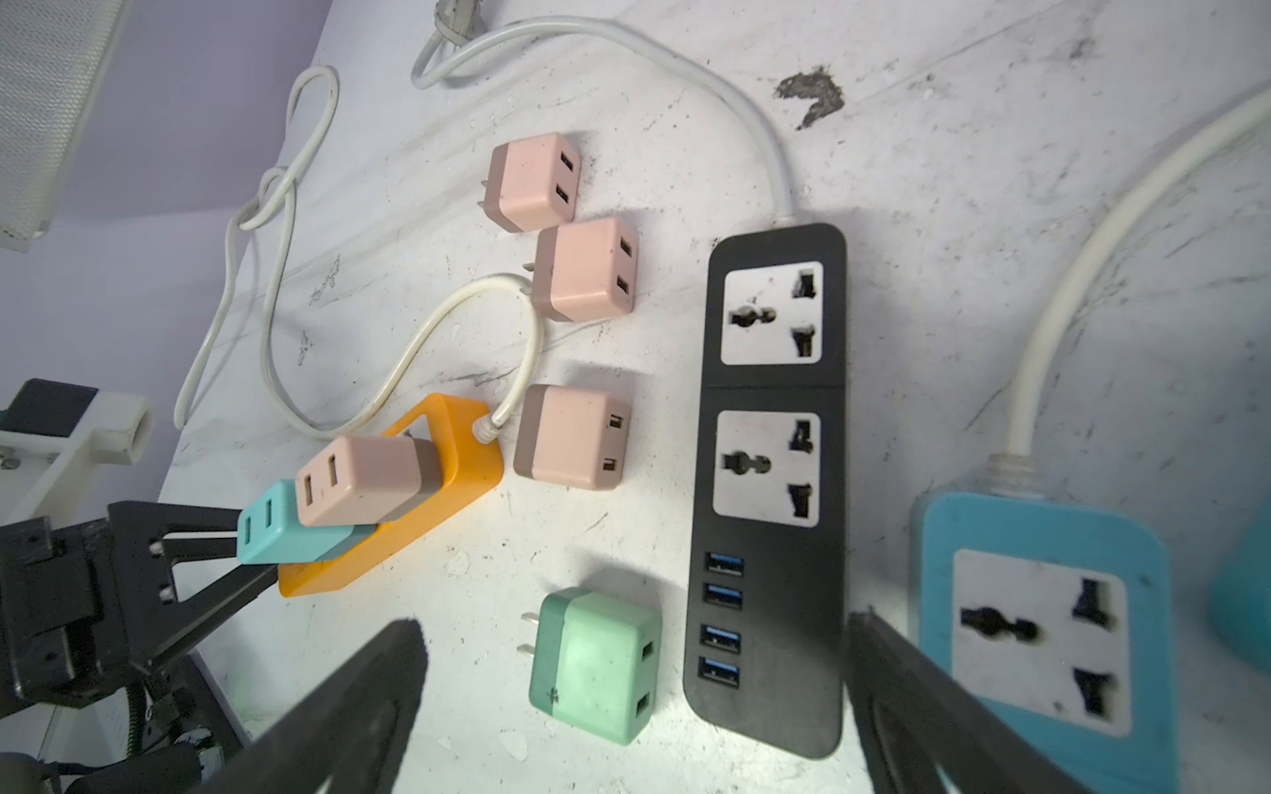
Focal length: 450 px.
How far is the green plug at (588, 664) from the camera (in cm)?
18.0
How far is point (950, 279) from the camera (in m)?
0.16
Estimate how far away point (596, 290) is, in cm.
20.4
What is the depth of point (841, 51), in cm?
19.7
